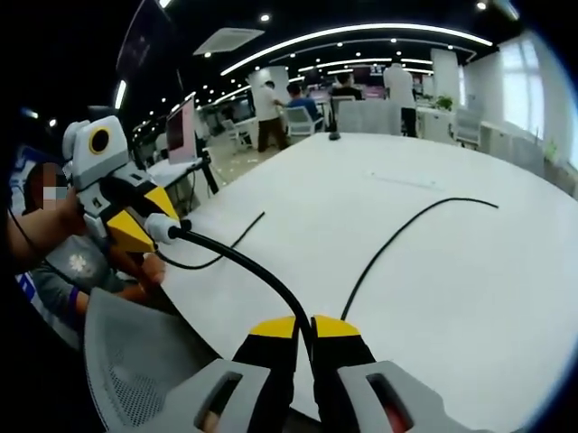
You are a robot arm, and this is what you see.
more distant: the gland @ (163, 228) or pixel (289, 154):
Pixel (289, 154)
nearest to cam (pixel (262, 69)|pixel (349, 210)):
Pixel (349, 210)
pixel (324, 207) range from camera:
0.467 m
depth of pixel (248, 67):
4.120 m
